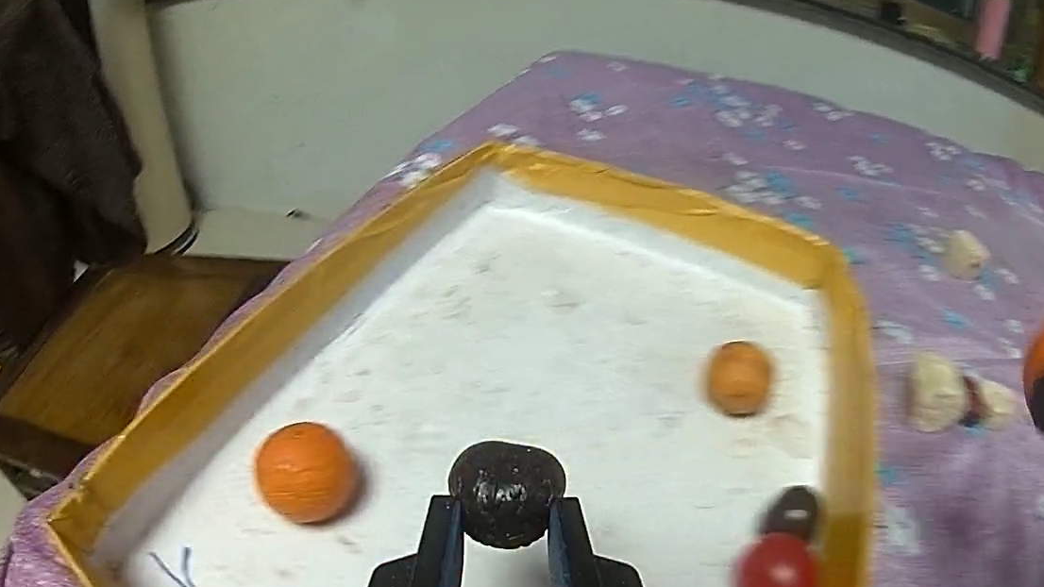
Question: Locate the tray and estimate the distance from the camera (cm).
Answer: (850, 327), 23.7cm

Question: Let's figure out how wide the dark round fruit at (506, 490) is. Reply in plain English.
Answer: The real-world width of the dark round fruit at (506, 490) is close to 2.3cm.

